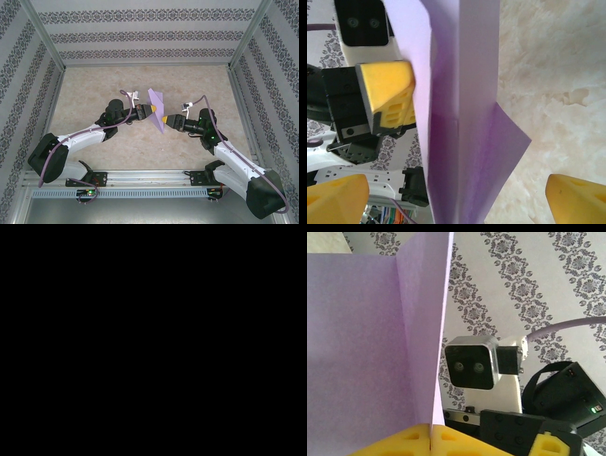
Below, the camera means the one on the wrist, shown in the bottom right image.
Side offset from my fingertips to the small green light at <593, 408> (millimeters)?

Looks like 152 millimeters right.

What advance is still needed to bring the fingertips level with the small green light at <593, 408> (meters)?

About 0.110 meters.

